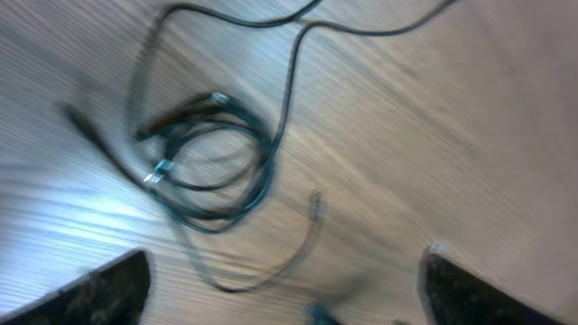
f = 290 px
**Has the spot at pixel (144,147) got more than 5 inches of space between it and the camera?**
yes

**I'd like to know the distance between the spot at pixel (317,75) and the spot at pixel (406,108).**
It's about 11.8 centimeters.

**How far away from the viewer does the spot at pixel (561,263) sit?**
It's roughly 59.7 centimeters from the lens.

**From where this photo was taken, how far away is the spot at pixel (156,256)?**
Its depth is about 31.4 centimeters.

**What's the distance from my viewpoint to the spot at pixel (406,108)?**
Approximately 33.2 centimeters.

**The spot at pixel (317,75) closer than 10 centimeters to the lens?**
no

